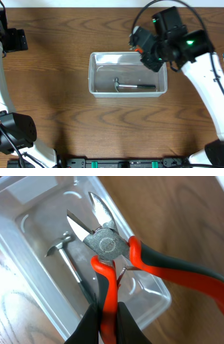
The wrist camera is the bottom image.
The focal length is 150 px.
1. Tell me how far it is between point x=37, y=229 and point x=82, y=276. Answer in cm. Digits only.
13.9
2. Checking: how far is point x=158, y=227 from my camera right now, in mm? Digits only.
366
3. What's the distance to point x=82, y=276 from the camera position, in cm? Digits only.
33.4
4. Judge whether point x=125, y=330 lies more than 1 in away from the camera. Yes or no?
yes
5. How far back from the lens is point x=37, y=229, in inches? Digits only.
12.5
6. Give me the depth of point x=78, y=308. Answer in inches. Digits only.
13.1
